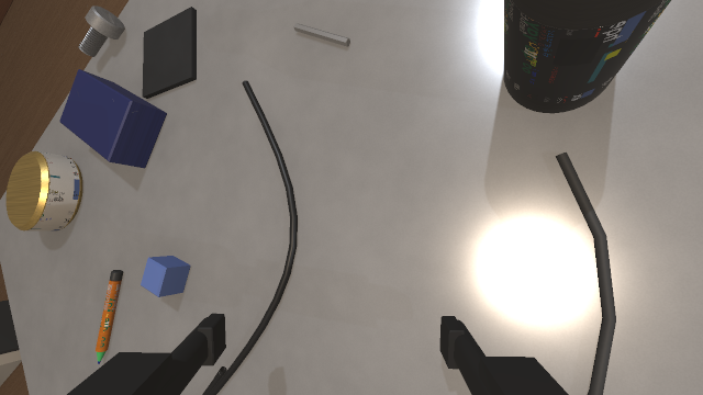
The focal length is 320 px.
Operator: quick check: the pen at (109, 313) or the block at (165, 275) closer to cam? Tell me briefly.
Robot: Closer: the block
Operator: Give me the direct distance from the tile at (170, 54) to the pen at (109, 313). [centimeters] A rough figure will do. Tell me briefly.
Robot: Somewhere around 25 cm.
Operator: Which of the bolt at (100, 30) and pixel (465, 233) is at the greater distance from the camera? Tell me briefly.
Robot: Farther: the bolt at (100, 30)
